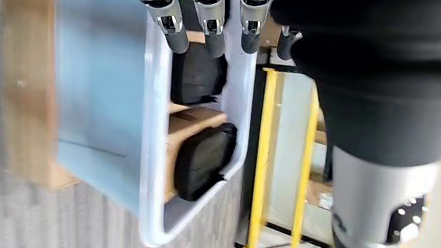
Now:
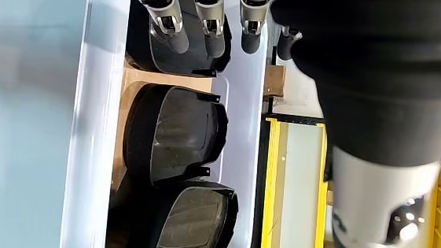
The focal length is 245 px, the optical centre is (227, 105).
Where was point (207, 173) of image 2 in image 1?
[214, 104]
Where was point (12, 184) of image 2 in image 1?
[95, 100]
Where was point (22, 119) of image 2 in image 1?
[98, 59]
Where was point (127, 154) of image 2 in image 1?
hidden
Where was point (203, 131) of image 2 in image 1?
[210, 73]
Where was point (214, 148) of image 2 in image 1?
[219, 85]
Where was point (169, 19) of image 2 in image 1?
on the gripper
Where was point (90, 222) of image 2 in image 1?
[154, 115]
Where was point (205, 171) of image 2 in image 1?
[212, 102]
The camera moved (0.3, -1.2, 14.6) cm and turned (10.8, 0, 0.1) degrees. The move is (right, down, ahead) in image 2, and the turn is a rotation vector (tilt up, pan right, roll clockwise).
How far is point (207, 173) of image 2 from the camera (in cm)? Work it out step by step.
Same point in image 1: (214, 104)
Lens distortion: small
Corrected for the turn = (214, 104) rotated by (-10.8, 0, -0.1) degrees = (214, 151)
Parallax in y = 151 − 173 = -22 px
Pixels from centre = 151 − 105 = 46 px
Depth = (focal length × move down − pixels from centre × move ahead) ÷ parallax = (245 × (-1.2) − 46 × 14.6) ÷ (-22) = (-294 − 671.6) ÷ (-22) = -965.6 ÷ (-22) = 43.9 cm
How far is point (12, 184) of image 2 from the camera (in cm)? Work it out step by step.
Same point in image 1: (95, 100)
Lens distortion: small
Corrected for the turn = (95, 100) rotated by (-10.8, 0, -0.1) degrees = (93, 147)
Parallax in x = 93 − 12 = 81 px
Pixels from centre = 93 − 227 = -134 px
Depth = (focal length × move right − pixels from centre × move ahead) ÷ parallax = (245 × 0.3 − (-134) × 14.6) ÷ 81 = (73.5 − (-1956.4)) ÷ 81 = 2029.9 ÷ 81 = 25.1 cm
